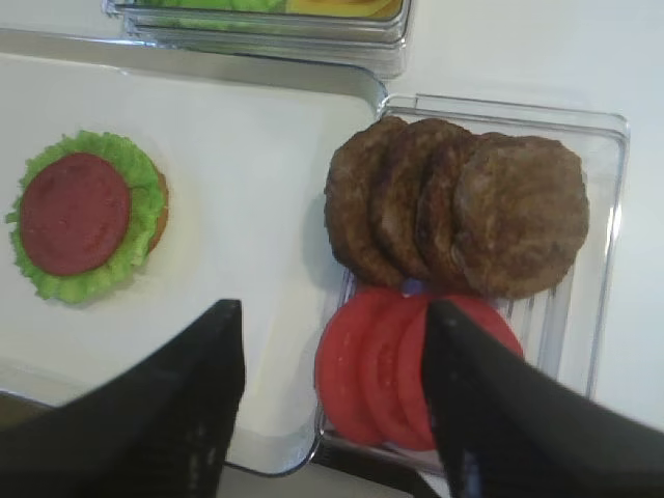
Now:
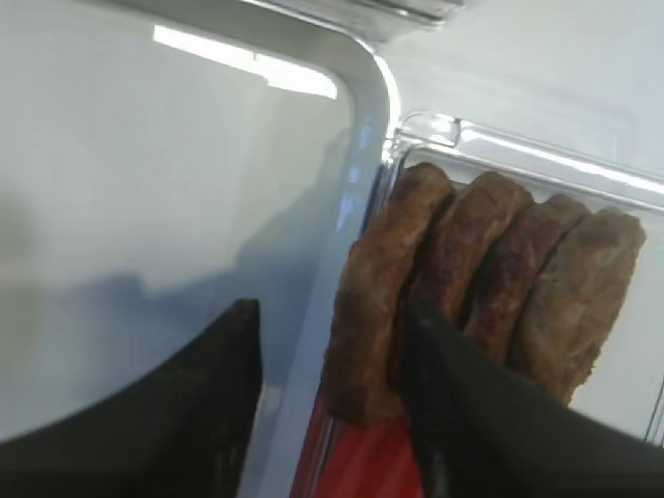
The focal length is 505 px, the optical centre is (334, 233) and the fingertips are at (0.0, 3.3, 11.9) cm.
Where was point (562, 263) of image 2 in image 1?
[476, 156]
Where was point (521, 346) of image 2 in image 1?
[453, 210]
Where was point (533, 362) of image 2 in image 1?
[461, 218]
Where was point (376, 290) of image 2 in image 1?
[345, 165]
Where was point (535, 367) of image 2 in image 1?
[463, 221]
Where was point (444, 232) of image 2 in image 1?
[394, 142]
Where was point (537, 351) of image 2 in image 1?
[461, 209]
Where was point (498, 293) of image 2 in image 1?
[431, 175]
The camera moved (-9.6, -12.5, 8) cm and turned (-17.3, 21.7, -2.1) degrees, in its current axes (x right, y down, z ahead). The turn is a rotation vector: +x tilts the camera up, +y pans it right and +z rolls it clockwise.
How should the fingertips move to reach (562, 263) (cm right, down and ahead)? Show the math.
Same point in image 1: (476, 156)
Lens distortion: small
Corrected for the turn = (476, 156) rotated by (17.3, -21.7, 2.1) degrees = (289, -6)
Shift in x = 289 - 562 = -273 px
Pixels from centre = 289 - 334 = -45 px
Depth = (focal length * move right - pixels from centre * move ahead) / shift = (505 * (-9.6) - (-45) * 8) / (-273) = (-4848 - (-360)) / (-273) = -4488 / (-273) = 16.4 cm
Right of the camera = (x - centre x) * depth / focal length = (562 - 334) * 16.4 / 505 = 7.4 cm
Down from the camera = (y - centre y) * depth / focal length = (263 - 233) * 16.4 / 505 = 1.0 cm
From the fingertips = (right, down, depth) - fingertips = (7.4, 1.0, 16.4) - (0.0, 3.3, 11.9) = (7.4, -2.3, 4.5) cm
Would the fingertips close on that exact spot? no
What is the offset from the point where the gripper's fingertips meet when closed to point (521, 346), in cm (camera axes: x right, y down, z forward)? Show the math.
Same point in image 1: (453, 210)
Lens distortion: small
Corrected for the turn = (453, 210) rotated by (17.3, -21.7, 2.1) degrees = (263, 51)
Shift in y = 51 - 346 = -295 px
Pixels from centre = 51 - 233 = -182 px
Depth = (focal length * move down - pixels from centre * move ahead) / shift = (505 * (-12.5) - (-182) * 8) / (-295) = (-6312.5 - (-1456)) / (-295) = -4856.5 / (-295) = 16.5 cm
Right of the camera = (x - centre x) * depth / focal length = (521 - 334) * 16.5 / 505 = 6.1 cm
Down from the camera = (y - centre y) * depth / focal length = (346 - 233) * 16.5 / 505 = 3.7 cm
From the fingertips = (right, down, depth) - fingertips = (6.1, 3.7, 16.5) - (0.0, 3.3, 11.9) = (6.1, 0.4, 4.6) cm
Would the fingertips close on that exact spot? no
